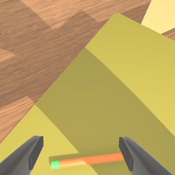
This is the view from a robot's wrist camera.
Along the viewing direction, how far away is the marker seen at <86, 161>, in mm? 238 millimeters.
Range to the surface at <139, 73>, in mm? 316 millimeters.
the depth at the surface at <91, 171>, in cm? 24.2 centimeters.
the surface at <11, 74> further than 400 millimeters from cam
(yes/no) Yes.
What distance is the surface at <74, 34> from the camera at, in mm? 765 millimeters.
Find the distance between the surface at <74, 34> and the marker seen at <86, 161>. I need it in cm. 64.6 centimeters.
